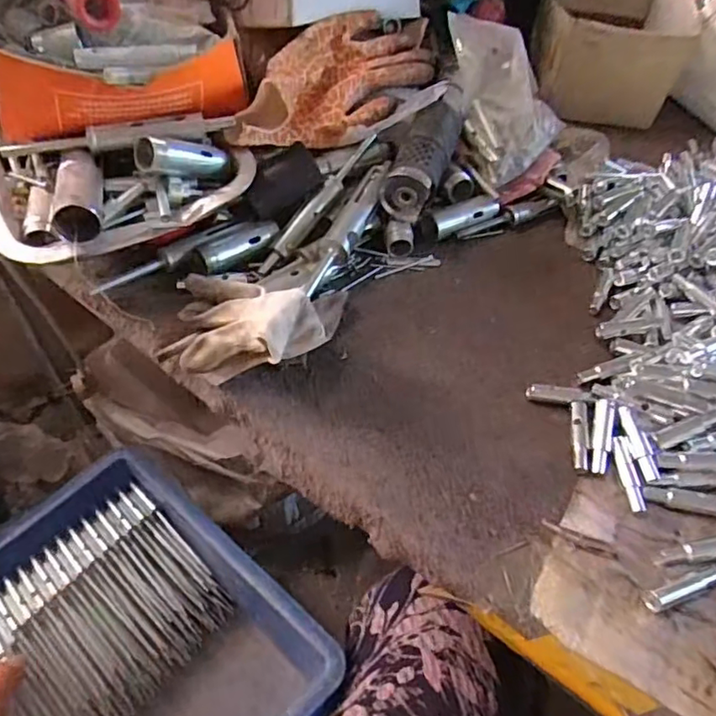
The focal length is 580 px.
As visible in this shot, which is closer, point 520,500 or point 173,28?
point 520,500

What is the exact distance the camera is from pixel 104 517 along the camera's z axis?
542 millimetres

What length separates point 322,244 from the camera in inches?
17.31

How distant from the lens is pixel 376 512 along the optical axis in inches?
13.40

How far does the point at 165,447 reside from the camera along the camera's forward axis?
74.5cm

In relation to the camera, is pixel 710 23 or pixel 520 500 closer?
pixel 520 500

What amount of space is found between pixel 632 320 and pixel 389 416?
0.21 metres

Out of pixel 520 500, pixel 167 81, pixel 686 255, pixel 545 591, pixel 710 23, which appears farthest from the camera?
pixel 710 23

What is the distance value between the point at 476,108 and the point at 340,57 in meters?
0.13

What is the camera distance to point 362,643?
443mm

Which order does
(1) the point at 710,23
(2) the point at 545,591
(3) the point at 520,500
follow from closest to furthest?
(2) the point at 545,591 → (3) the point at 520,500 → (1) the point at 710,23

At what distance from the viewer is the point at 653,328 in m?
0.45

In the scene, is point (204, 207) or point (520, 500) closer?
point (520, 500)

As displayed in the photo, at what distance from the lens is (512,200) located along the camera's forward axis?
1.672ft

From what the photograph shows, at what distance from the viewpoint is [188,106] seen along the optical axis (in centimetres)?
42.4

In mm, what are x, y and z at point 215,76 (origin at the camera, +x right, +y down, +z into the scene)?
(-104, -207, 427)

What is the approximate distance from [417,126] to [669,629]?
0.40m

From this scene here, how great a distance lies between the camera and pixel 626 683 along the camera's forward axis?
29.4 cm

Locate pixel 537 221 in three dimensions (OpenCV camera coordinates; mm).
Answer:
(161, -122, 523)

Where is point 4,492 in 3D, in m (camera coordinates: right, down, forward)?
(-0.534, 0.203, 0.872)

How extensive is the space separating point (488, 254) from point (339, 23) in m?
0.23

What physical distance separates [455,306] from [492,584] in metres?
0.21

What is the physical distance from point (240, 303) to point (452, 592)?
0.22 meters
